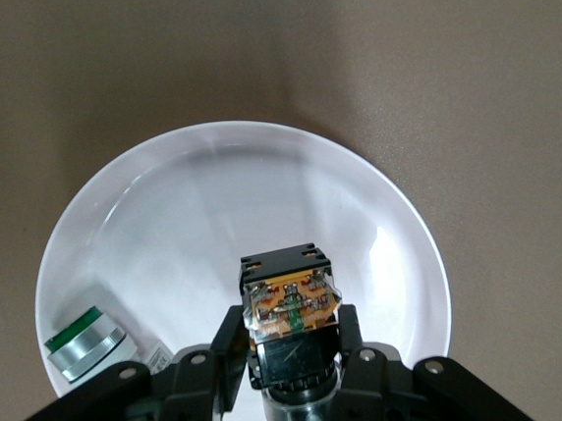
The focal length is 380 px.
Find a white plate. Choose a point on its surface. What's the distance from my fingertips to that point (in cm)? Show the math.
Where the fingertips would meet: pixel (291, 325), depth ≈ 16.4 cm
White plate: pixel (147, 244), depth ≈ 17.8 cm
Forward = object depth - fingertip depth = 17.8 - 16.4 = 1.4 cm
Right of the fingertips ≈ -6.9 cm
Down from the fingertips ≈ -3.2 cm
Straight-line distance = √(forward² + right² + down²) = √(1.4² + (-6.9)² + (-3.2)²) = 7.7 cm
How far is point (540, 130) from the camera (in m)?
0.176
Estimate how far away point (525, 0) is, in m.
0.166
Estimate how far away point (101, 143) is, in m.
0.172
